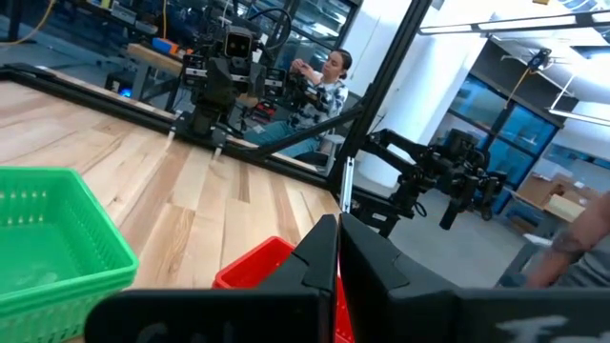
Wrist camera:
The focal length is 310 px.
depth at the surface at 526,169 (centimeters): 458
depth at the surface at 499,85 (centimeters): 423
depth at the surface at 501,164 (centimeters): 460
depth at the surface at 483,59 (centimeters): 412
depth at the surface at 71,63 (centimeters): 342
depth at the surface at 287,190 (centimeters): 71
